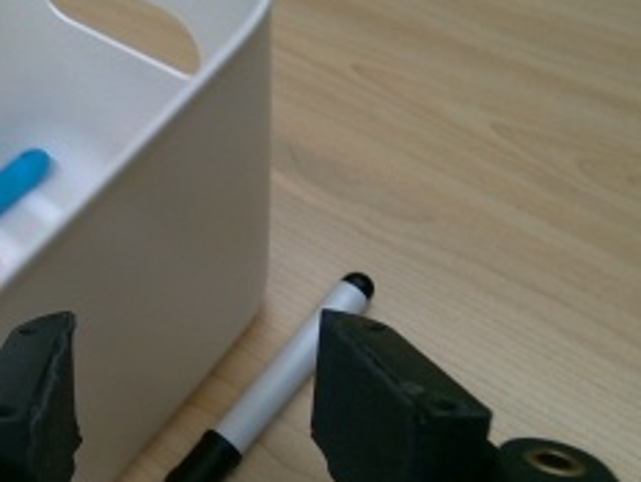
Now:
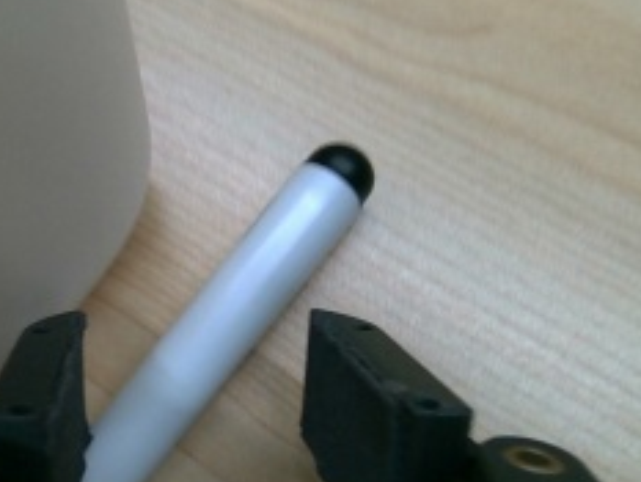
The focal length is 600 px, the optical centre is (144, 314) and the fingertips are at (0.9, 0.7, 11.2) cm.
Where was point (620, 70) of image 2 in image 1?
[499, 241]
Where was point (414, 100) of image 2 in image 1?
[396, 252]
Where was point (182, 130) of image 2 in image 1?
[275, 263]
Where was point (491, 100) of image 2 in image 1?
[436, 254]
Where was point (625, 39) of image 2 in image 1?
[501, 226]
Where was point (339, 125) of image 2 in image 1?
[357, 263]
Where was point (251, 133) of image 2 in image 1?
[310, 265]
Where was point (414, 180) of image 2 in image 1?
[397, 291]
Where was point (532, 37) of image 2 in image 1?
[454, 223]
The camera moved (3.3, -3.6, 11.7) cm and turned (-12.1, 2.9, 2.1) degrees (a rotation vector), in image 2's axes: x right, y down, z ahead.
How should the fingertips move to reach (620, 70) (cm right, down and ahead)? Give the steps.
Match in image 1: (499, 241)
Lens distortion: small
With the camera's turn undone = (499, 241) rotated by (12.1, -2.9, -2.1) degrees = (471, 98)
Disparity in x = 471 − 620 = -149 px
Pixels from centre = 471 − 144 = 327 px
Depth = (focal length × move right − pixels from centre × move ahead) ÷ disparity = (600 × 3.3 − 327 × 11.7) ÷ (-149) = (1980 − 3825.9) ÷ (-149) = -1845.9 ÷ (-149) = 12.4 cm
Right of the camera = (x − centre x) × depth ÷ focal length = (620 − 144) × 12.4 ÷ 600 = 9.8 cm
Down from the camera = (y − centre y) × depth ÷ focal length = (70 − 314) × 12.4 ÷ 600 = -5.0 cm
Offset = (right, down, depth) − fingertips = (9.8, -5.0, 12.4) − (0.9, 0.7, 11.2) = (8.9, -5.7, 1.2) cm
Between the fingers? no
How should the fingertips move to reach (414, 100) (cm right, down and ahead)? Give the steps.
Match in image 1: (396, 252)
Lens distortion: small
With the camera's turn undone = (396, 252) rotated by (12.1, -2.9, -2.1) degrees = (367, 113)
Disparity in x = 367 − 414 = -47 px
Pixels from centre = 367 − 144 = 223 px
Depth = (focal length × move right − pixels from centre × move ahead) ÷ disparity = (600 × 3.3 − 223 × 11.7) ÷ (-47) = (1980 − 2609.1) ÷ (-47) = -629.1 ÷ (-47) = 13.4 cm
Right of the camera = (x − centre x) × depth ÷ focal length = (414 − 144) × 13.4 ÷ 600 = 6.0 cm
Down from the camera = (y − centre y) × depth ÷ focal length = (100 − 314) × 13.4 ÷ 600 = -4.8 cm
Offset = (right, down, depth) − fingertips = (6.0, -4.8, 13.4) − (0.9, 0.7, 11.2) = (5.1, -5.5, 2.2) cm
Between the fingers? no
